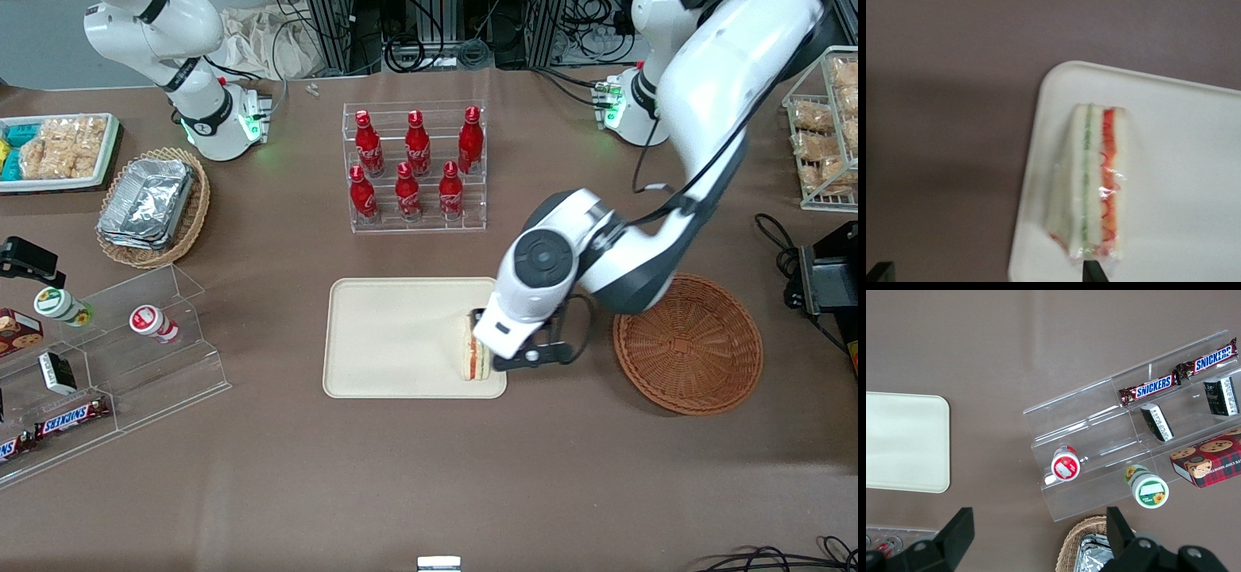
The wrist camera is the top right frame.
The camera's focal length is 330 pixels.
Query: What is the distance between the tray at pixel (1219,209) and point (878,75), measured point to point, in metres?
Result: About 0.38 m apart.
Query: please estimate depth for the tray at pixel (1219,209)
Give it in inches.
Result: Estimated at 14 in.
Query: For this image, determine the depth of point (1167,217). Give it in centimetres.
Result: Around 36 cm.
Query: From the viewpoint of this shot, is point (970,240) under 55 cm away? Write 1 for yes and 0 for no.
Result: 1
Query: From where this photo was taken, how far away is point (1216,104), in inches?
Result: The camera is 13 in from point (1216,104).
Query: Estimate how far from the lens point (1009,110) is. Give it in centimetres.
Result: 33 cm.
